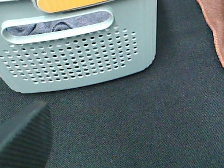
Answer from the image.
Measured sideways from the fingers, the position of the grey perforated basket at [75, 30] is 7.5 cm to the left.
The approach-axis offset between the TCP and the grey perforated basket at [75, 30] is 21.6 cm.
